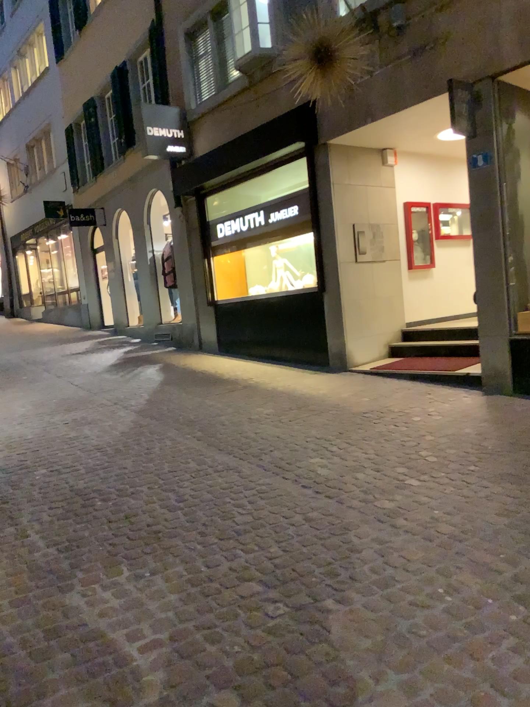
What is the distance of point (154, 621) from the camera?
7.86 feet

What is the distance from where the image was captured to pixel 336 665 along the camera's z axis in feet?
6.86

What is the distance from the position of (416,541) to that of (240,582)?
3.14ft

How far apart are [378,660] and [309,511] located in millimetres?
1347

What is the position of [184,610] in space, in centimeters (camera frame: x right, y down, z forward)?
(-33, 112, 246)

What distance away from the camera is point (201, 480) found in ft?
13.1

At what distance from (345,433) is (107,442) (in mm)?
2013

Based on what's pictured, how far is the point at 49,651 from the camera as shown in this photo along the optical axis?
2225mm

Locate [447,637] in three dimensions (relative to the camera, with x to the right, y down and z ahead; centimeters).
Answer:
(70, 111, 222)

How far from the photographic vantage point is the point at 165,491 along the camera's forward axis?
383cm

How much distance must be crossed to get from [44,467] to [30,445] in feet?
2.19

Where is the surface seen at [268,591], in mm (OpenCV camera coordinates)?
(18, 1084, 2578)

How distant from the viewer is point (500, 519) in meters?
3.18

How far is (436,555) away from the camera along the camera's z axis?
285 centimetres

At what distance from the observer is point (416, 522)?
3.21m

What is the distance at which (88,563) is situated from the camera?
2910 millimetres
